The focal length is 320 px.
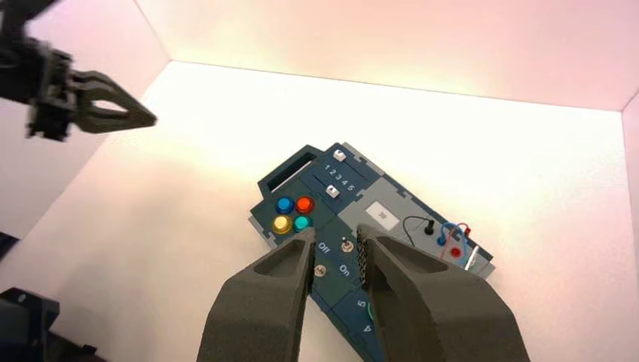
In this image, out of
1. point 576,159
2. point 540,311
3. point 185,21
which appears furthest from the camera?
point 185,21

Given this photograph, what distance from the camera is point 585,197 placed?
0.533m

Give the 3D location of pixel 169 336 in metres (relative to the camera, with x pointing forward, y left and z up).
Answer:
(0.532, 0.250, -0.264)

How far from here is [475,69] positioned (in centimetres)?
63.5

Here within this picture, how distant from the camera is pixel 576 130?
604 mm

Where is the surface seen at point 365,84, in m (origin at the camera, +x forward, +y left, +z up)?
(0.771, -0.114, 0.229)

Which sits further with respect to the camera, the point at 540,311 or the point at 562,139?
the point at 562,139

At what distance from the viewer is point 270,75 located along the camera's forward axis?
851 mm

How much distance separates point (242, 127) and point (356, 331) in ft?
1.741

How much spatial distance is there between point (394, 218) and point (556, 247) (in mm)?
265

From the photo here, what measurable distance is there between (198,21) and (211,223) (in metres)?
0.511

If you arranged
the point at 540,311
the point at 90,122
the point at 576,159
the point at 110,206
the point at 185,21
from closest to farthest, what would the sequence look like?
1. the point at 90,122
2. the point at 540,311
3. the point at 576,159
4. the point at 110,206
5. the point at 185,21

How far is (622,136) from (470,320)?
2.417ft

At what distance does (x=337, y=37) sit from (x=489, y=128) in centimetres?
36.9

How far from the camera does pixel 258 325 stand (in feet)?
0.228

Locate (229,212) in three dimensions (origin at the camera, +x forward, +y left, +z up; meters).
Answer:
(0.645, 0.179, -0.067)

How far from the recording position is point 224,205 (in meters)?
0.656

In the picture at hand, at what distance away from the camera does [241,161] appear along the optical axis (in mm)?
711

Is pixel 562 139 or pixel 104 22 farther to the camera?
pixel 104 22

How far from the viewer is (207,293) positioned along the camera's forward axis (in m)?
0.561

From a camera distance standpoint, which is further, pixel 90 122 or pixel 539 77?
pixel 539 77

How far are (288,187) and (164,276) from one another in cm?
29.2

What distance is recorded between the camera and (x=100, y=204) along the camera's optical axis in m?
0.716
